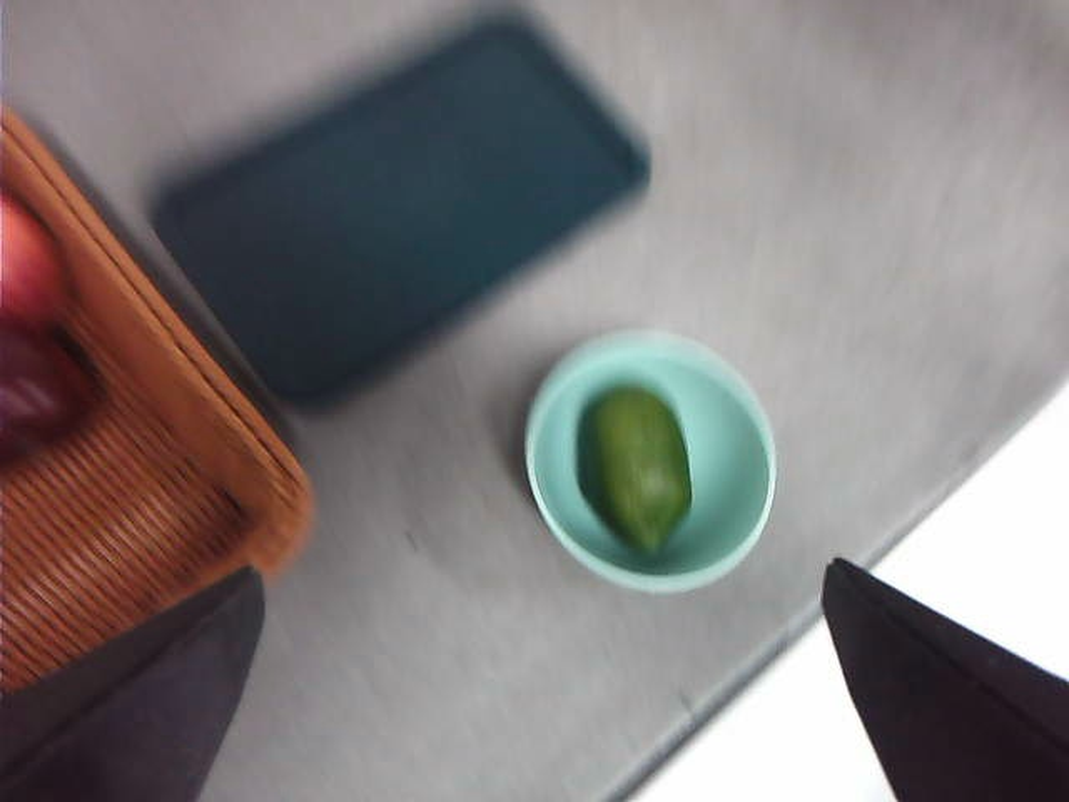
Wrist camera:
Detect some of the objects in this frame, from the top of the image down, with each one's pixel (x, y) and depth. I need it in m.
1. dark rectangular tray: [328, 246], 0.442 m
2. red apple: [34, 286], 0.363 m
3. red apple: [44, 391], 0.342 m
4. mint green bowl: [727, 430], 0.393 m
5. green vegetable: [633, 458], 0.376 m
6. orange woven basket: [174, 483], 0.385 m

